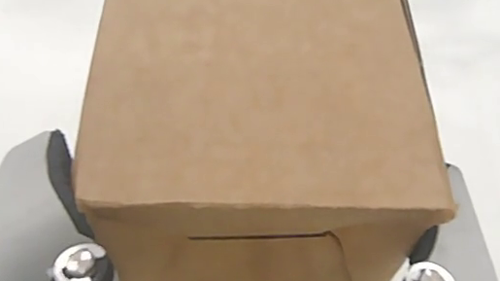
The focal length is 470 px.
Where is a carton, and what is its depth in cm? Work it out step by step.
Pixel: (252, 105)
Opposite edges: (78, 132), (438, 132)
Apparent span = 438 − 78 = 360 px
Actual span ≈ 7.9 cm
Depth = focal length × actual span ÷ apparent span = 470 × 7.9 ÷ 360 = 10.3 cm
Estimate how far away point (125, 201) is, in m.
0.09
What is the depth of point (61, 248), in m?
0.09
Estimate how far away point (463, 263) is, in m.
0.10
